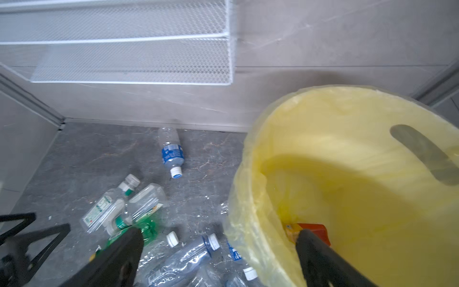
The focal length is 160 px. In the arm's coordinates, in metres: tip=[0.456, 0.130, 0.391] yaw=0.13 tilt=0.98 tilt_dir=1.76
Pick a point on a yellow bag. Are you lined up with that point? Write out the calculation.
Yellow bag: at (349, 162)
Going straight down, the gripper lands at: (230, 239)
Offset right in the picture: about 0.250 m
Offset up in the picture: about 0.125 m
Picture right, in the arm's axes = (cos(yaw), sin(yaw)) = (cos(0.13), sin(0.13)) = (0.992, 0.130)
Picture up, in the arm's axes = (-sin(yaw), cos(yaw)) = (-0.130, 0.992)
Move = offset right * picture right + offset up * picture up = 0.250 * (0.992, 0.130) + 0.125 * (-0.130, 0.992) = (0.232, 0.157) m
Target = tip + move = (0.456, 0.130) + (0.232, 0.157) = (0.688, 0.287) m
Length of the move = sqrt(0.232^2 + 0.157^2) = 0.280 m
Lined up (within 0.02 m)? 0.280 >= 0.02, so no
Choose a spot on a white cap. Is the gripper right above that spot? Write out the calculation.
White cap: at (172, 240)
Going straight down, the gripper lands at: (230, 239)
Offset right in the picture: about -0.145 m
Offset up in the picture: about 0.000 m
Picture right, in the arm's axes = (cos(yaw), sin(yaw)) = (cos(0.13), sin(0.13)) = (0.992, 0.130)
Picture up, in the arm's axes = (-sin(yaw), cos(yaw)) = (-0.130, 0.992)
Move = offset right * picture right + offset up * picture up = -0.145 * (0.992, 0.130) + 0.000 * (-0.130, 0.992) = (-0.144, -0.019) m
Target = tip + move = (0.456, 0.130) + (-0.144, -0.019) = (0.312, 0.111) m
Length of the move = sqrt((-0.144)^2 + (-0.019)^2) = 0.145 m
Lined up (within 0.02 m)? 0.145 >= 0.02, so no
